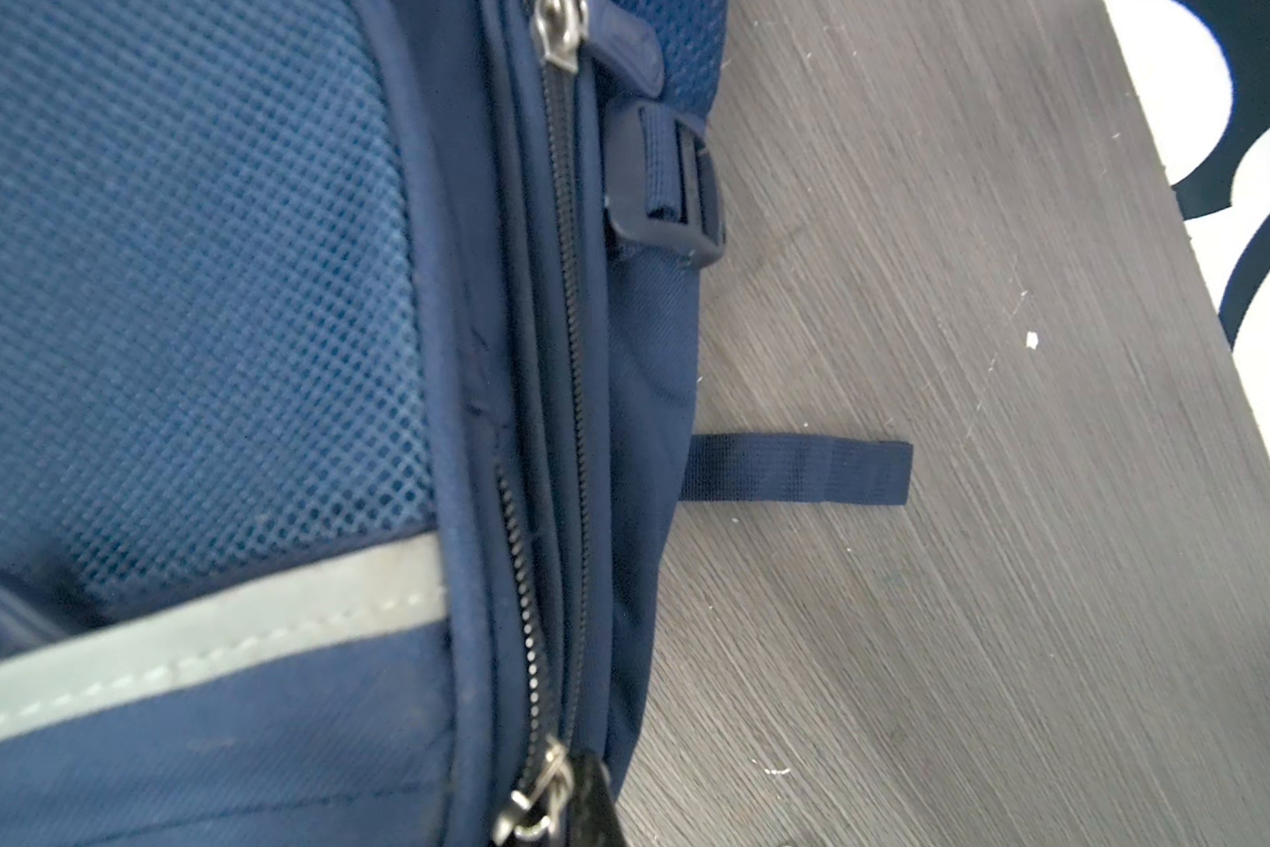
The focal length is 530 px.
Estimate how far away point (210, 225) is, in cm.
6.7
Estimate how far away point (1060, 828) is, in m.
0.255
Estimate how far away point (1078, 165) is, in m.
0.240
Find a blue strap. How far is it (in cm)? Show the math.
Pixel: (797, 469)
Edge pixels: (796, 501), (797, 435)
Size in the image = sqrt((797 - 796)^2 + (501 - 435)^2) = 66 px
Actual size: about 2.5 cm
Distance from the camera = focal length * actual size / size in the image = 530 * 2.5 / 66 = 20.1 cm
